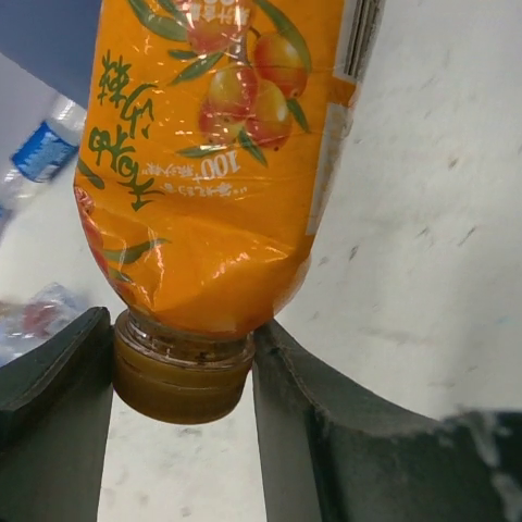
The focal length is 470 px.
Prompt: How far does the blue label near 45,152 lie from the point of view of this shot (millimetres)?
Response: 627 mm

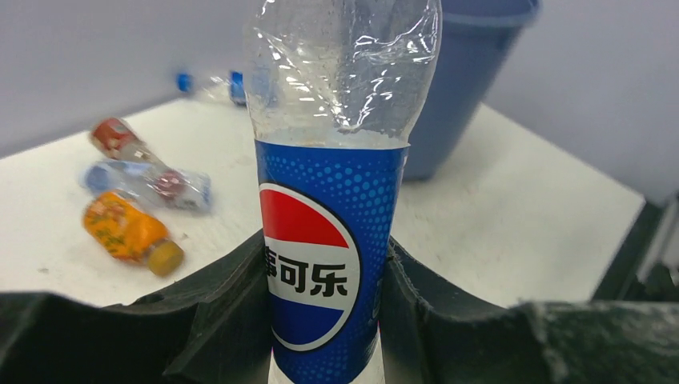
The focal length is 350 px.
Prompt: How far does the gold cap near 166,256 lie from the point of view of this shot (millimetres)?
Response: 396 mm

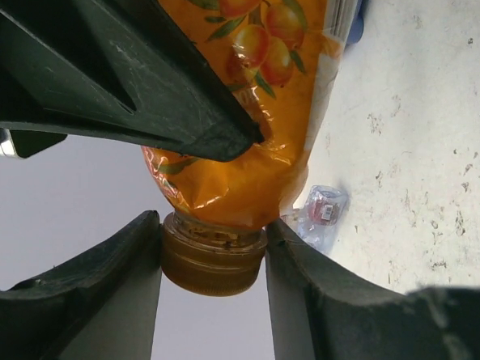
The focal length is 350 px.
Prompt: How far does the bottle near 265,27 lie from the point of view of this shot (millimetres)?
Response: 91 mm

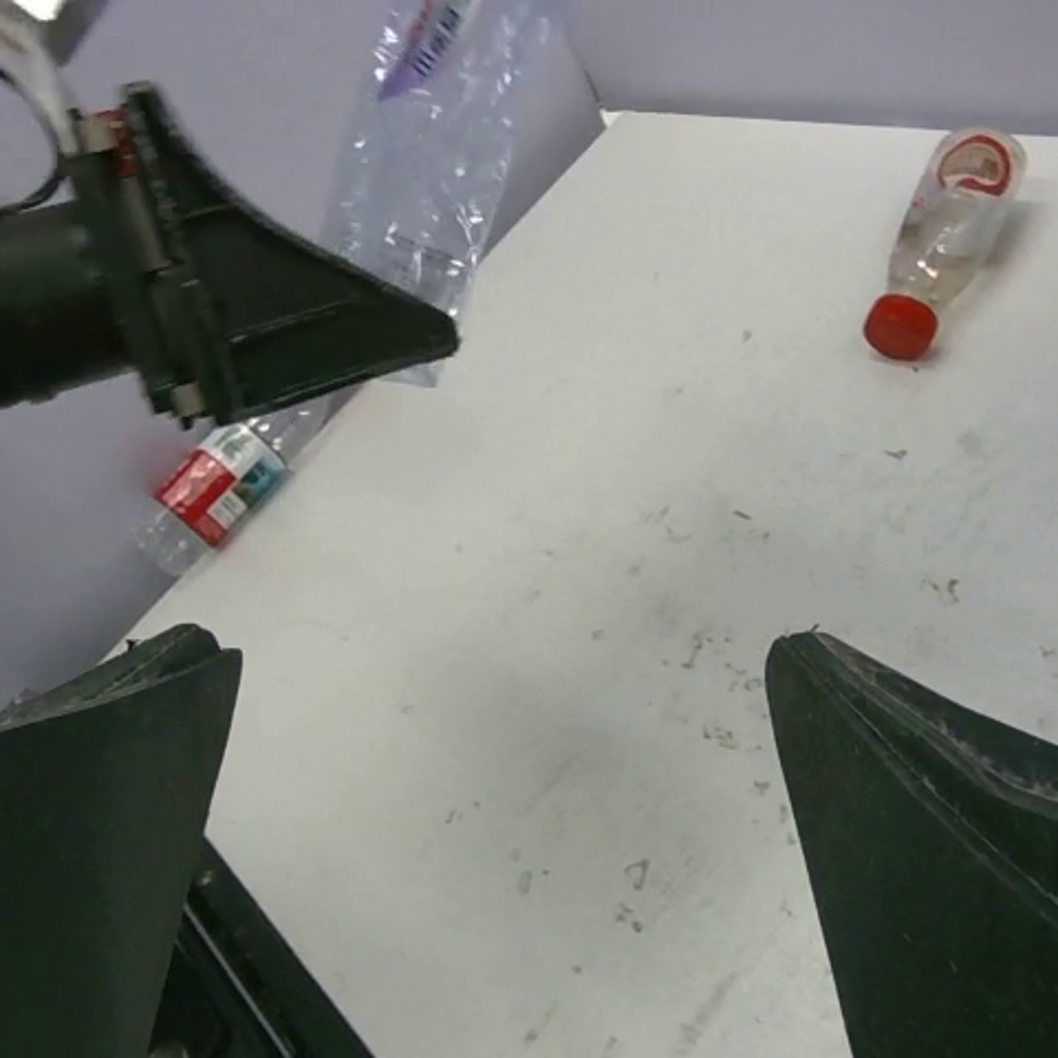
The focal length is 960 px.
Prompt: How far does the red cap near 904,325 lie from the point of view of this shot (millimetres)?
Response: 558 mm

